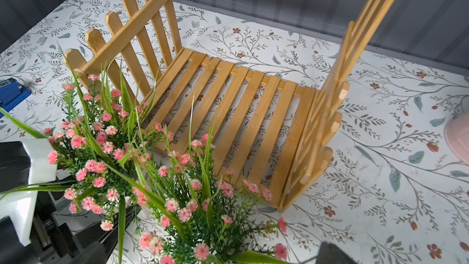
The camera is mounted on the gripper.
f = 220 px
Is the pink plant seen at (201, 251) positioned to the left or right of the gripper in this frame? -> Relative to my fingers, the pink plant seen at (201, 251) is on my left.
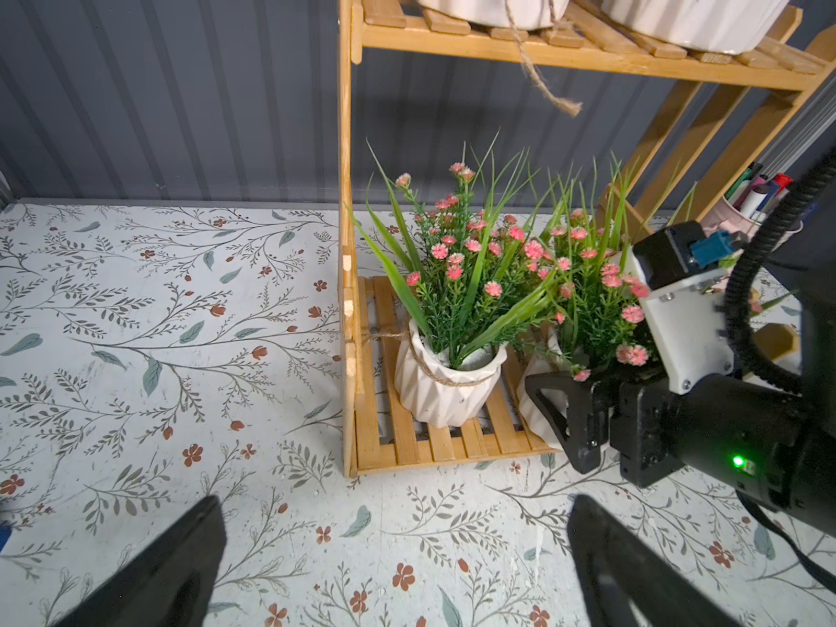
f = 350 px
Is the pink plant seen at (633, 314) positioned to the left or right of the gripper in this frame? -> Relative to my fingers, the pink plant seen at (633, 314) is on my right.
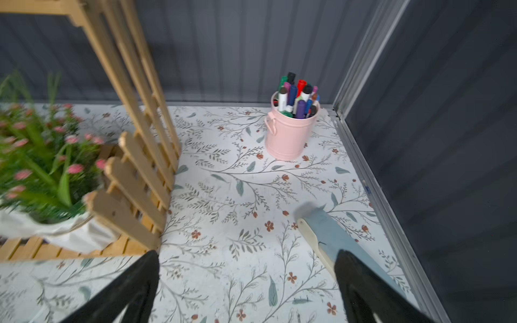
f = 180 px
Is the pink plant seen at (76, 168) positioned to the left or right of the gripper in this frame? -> Relative to my fingers, the pink plant seen at (76, 168) is on my left.
